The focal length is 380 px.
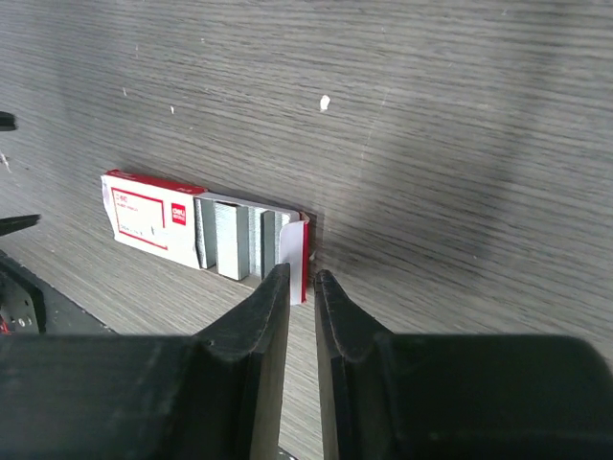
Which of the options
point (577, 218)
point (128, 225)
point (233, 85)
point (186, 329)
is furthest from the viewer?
point (186, 329)

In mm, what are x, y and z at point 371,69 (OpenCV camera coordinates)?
(21, -52, 122)

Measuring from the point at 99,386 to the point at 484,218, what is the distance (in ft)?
0.376

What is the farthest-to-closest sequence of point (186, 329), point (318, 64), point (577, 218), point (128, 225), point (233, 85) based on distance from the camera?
point (186, 329), point (128, 225), point (233, 85), point (318, 64), point (577, 218)

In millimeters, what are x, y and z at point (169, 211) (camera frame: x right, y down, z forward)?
(-66, -9, 178)

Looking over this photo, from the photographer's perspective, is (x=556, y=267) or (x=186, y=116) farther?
(x=186, y=116)

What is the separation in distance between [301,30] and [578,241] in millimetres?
111

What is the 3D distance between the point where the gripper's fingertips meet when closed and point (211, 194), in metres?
0.058

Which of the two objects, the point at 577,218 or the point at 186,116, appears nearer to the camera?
the point at 577,218

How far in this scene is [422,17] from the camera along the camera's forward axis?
10.9 centimetres

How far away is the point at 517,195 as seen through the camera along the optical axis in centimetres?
11.1

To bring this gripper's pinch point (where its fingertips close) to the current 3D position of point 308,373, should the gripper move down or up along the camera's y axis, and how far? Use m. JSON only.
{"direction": "down", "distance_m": 0.052}

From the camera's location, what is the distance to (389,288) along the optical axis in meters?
0.144

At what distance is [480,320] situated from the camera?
0.129m

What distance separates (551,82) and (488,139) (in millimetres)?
20

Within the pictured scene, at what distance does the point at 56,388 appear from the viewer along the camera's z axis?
3.2 cm

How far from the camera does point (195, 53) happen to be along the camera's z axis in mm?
157

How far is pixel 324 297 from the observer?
0.352ft

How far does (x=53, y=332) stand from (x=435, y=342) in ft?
1.319

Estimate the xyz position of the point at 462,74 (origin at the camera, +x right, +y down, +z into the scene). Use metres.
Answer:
(0.045, -0.045, 0.109)

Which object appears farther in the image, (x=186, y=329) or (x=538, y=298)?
(x=186, y=329)

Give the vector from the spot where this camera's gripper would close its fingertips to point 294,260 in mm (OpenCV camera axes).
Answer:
(-3, -6, 1)

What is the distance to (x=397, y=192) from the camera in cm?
13.0

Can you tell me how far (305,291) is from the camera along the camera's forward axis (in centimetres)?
15.6

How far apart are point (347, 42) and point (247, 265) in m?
0.100

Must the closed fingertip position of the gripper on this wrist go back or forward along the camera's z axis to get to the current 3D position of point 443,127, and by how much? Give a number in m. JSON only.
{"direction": "back", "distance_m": 0.033}

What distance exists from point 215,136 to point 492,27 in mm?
112
